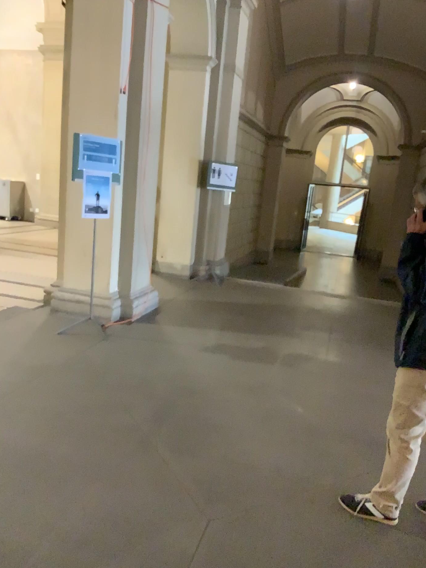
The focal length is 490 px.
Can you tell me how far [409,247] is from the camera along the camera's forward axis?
2131mm

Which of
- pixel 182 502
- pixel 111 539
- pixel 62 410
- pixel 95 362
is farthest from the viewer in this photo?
pixel 95 362

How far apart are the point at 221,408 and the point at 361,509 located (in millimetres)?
1211

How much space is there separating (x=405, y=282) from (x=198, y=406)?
1809 millimetres

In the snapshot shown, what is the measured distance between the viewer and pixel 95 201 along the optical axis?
4.46m

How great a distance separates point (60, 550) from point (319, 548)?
3.64 ft

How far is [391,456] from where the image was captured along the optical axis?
2.28 m

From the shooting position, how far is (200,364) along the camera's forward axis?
4182mm

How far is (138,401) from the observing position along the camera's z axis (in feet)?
11.1

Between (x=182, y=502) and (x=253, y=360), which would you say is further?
(x=253, y=360)

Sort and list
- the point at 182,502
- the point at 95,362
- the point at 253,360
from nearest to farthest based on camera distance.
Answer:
the point at 182,502
the point at 95,362
the point at 253,360

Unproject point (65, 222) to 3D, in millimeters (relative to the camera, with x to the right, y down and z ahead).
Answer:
(-1382, -574, 4619)

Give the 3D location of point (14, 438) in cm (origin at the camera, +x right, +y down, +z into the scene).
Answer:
(-113, 88, 281)

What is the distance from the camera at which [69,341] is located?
438 cm

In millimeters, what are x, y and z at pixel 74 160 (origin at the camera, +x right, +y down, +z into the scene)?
(-1211, -1078, 4315)

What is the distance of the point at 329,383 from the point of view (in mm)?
4029

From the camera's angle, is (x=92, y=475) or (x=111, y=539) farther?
(x=92, y=475)

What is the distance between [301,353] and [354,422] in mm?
1297

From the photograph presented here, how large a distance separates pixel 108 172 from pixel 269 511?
3.26 metres

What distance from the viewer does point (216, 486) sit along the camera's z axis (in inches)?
100

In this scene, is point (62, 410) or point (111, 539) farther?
point (62, 410)

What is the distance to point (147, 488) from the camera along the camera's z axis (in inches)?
97.0

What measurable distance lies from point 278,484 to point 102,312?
2.89m
